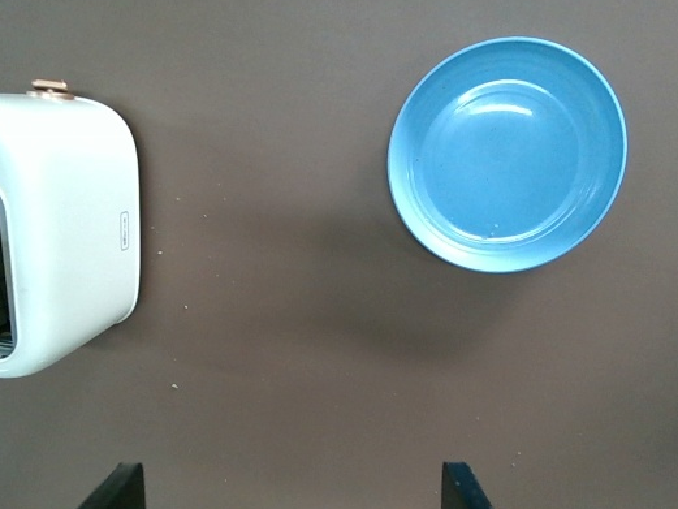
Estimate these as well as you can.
The camera is separated from the spot at <394, 91> by 18.3 inches.
Out of the spot at <551, 413> and the white toaster at <50, 225>, closest to the camera is the white toaster at <50, 225>.
In camera coordinates, the spot at <151, 460> has a depth of 23.7 inches.
Seen from the camera, the spot at <616, 504> lies at a depth of 21.1 inches.
